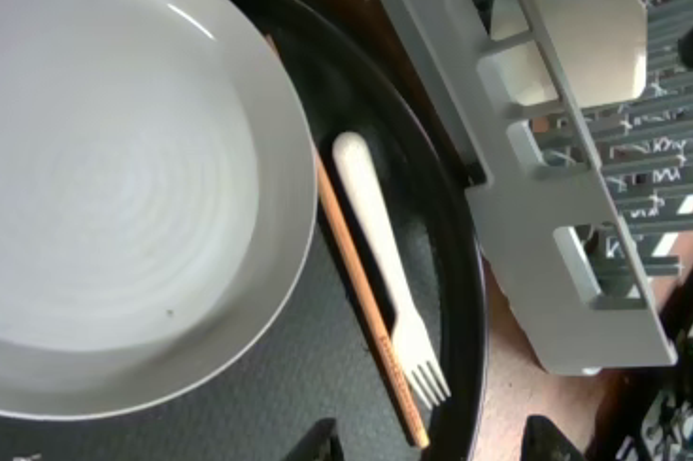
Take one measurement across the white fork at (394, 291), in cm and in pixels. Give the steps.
Actual size ~ 16.5 cm
Edge pixels: (343, 135), (433, 406)
Size in the image = sqrt((433 - 343)**2 + (406 - 135)**2) = 286 px
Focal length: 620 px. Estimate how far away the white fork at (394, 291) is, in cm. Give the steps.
Depth = focal length * actual size / size in the image = 620 * 16.5 / 286 = 35.8 cm
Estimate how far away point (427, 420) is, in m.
0.37
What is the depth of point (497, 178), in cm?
37.0
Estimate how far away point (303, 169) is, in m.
0.30
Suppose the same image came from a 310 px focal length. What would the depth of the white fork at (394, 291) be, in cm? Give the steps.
Depth = focal length * actual size / size in the image = 310 * 16.5 / 286 = 17.9 cm
